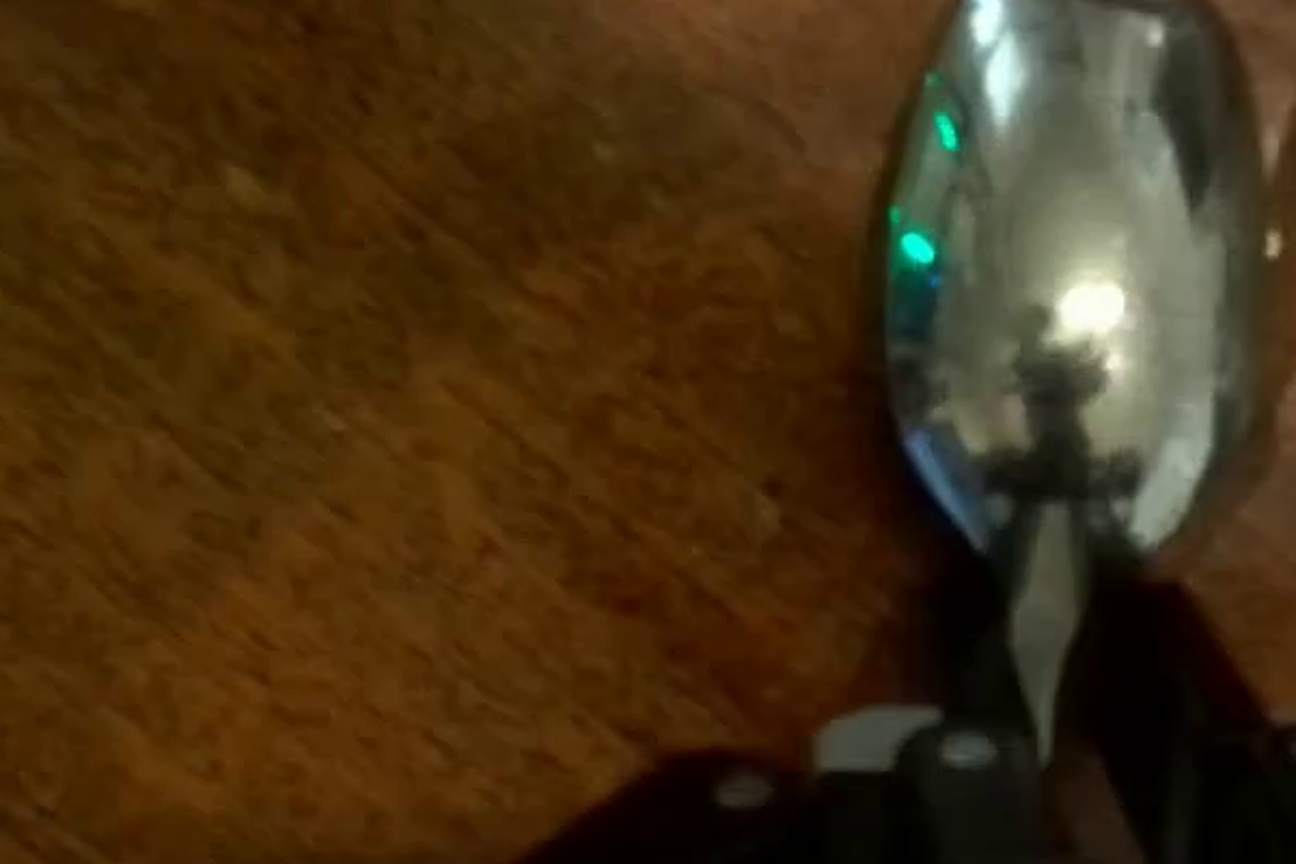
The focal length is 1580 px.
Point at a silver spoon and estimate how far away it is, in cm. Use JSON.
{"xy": [1074, 186], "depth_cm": 15.2}
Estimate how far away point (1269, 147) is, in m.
0.17
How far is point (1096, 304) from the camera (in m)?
0.15
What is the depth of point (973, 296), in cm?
15.4
